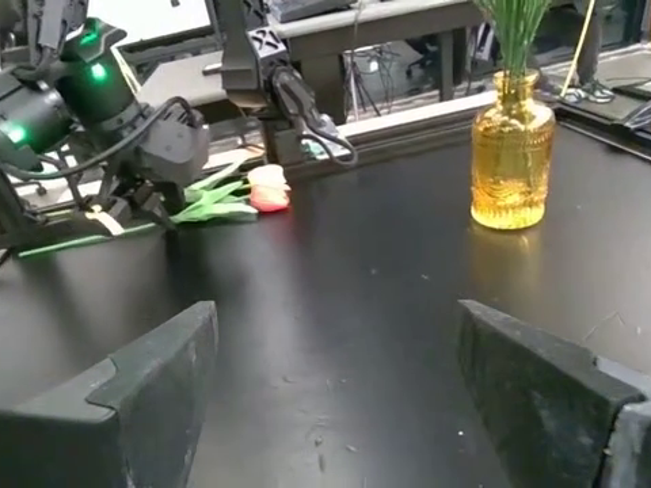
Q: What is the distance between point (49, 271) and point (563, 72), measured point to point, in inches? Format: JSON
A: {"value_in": 139.7}
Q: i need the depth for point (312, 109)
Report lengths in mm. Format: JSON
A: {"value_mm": 566}
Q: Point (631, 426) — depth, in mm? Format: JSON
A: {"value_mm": 59}
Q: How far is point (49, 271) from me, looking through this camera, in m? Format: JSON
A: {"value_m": 0.476}
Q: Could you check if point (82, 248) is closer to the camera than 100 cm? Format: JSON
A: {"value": true}
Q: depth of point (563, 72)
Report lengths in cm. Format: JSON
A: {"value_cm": 316.3}
